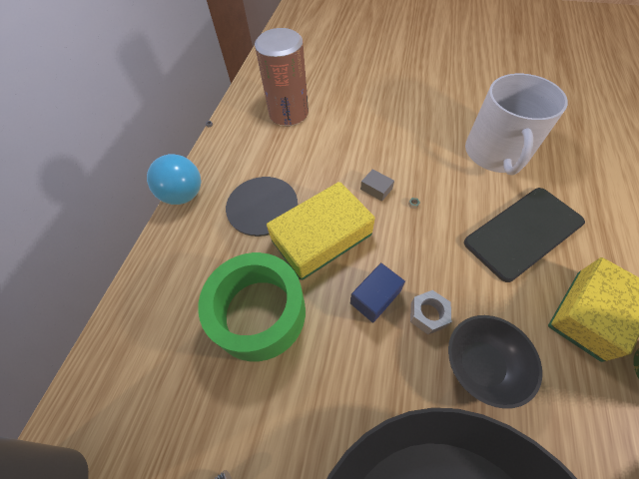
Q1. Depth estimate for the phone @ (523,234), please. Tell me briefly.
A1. 16.2 inches.

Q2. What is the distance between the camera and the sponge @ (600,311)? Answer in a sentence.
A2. It's roughly 12.8 inches from the lens.

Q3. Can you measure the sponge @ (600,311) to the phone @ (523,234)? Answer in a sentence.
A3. It comes to 4.6 inches.

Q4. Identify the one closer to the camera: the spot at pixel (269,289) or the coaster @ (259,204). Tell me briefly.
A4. Closer: the spot at pixel (269,289)

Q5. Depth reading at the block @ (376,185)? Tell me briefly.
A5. 17.6 inches or so.

